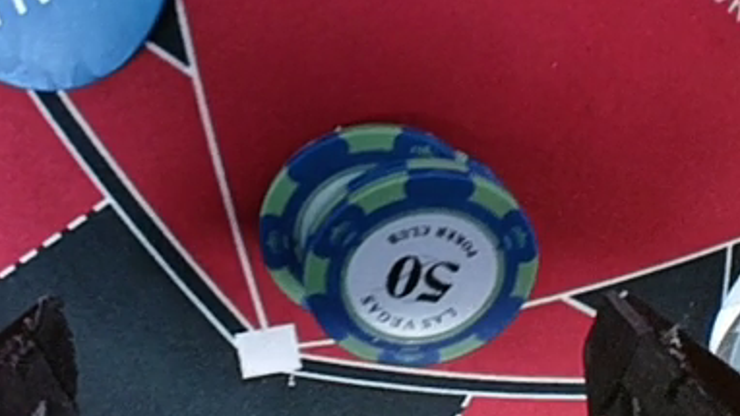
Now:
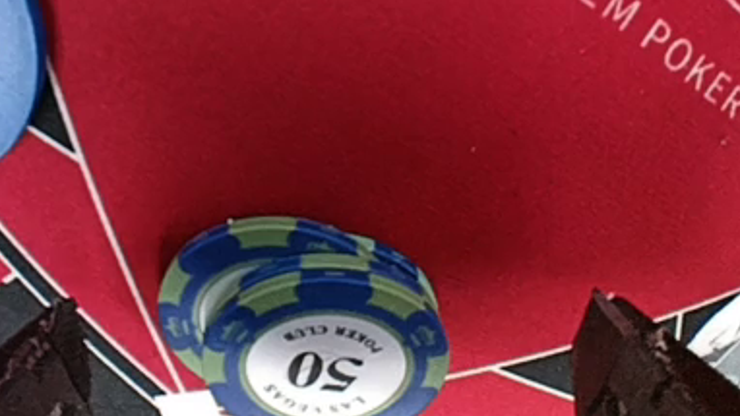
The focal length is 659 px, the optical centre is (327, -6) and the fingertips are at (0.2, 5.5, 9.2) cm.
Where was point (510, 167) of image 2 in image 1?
[585, 83]
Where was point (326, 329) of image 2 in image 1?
[428, 230]
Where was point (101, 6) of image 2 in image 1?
out of view
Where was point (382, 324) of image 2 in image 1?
[480, 224]
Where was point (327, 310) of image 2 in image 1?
[430, 208]
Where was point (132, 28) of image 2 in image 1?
out of view
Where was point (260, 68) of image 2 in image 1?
out of view
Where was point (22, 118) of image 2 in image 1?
[143, 30]
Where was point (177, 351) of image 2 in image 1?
[273, 270]
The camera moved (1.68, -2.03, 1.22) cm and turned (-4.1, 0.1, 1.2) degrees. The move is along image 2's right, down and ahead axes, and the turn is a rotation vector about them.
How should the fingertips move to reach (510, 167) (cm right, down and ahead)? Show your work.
In image 1: (585, 83)
Lens distortion: large, but it mostly cancels out here
With the camera's turn undone = (585, 83) rotated by (4.1, -0.1, -1.2) degrees = (583, 30)
Shift in y = 30 - 167 = -137 px
Pixels from centre = 30 - (-6) = 36 px
Depth = (focal length * move down - pixels from centre * move ahead) / shift = (659 * (-2.03) - 36 * 1.22) / (-137) = (-1337.77 - 43.92) / (-137) = -1381.69 / (-137) = 10.1 cm
Right of the camera: about 3.0 cm
Down from the camera: about 2.8 cm
From the fingertips = (right, down, depth) - fingertips = (3.0, 2.8, 10.1) - (0.2, 5.5, 9.2) = (2.8, -2.7, 0.9) cm
If I closed now, would that point be between the fingertips? no
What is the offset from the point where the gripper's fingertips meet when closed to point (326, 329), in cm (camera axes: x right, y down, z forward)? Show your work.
In image 1: (428, 230)
Lens distortion: too large to triangulate
Depth by eye: about 9.1 cm
Right of the camera: about 0.0 cm
Down from the camera: about 5.1 cm
From the fingertips = (right, down, depth) - fingertips = (0.0, 5.1, 9.1) - (0.2, 5.5, 9.2) = (-0.2, -0.4, -0.1) cm
If I closed now, would that point be between the fingertips? yes
